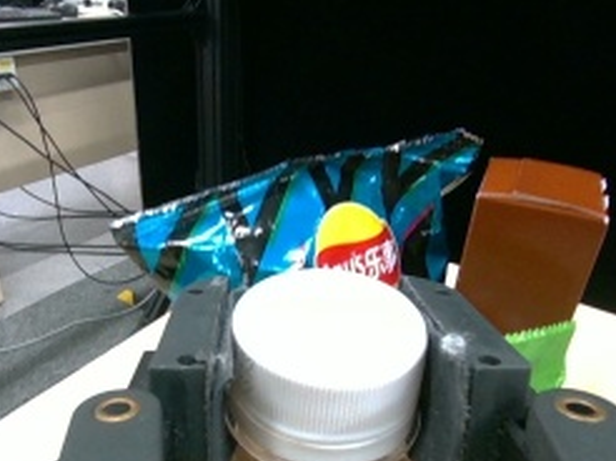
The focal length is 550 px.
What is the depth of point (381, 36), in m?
1.113
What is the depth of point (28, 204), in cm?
210.8
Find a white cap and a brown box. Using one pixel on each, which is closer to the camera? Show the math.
White cap: pixel (326, 324), depth ≈ 8.4 cm
Brown box: pixel (542, 221), depth ≈ 21.1 cm
Depths: 8.4 < 21.1
Closer: white cap
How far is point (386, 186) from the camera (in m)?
0.254
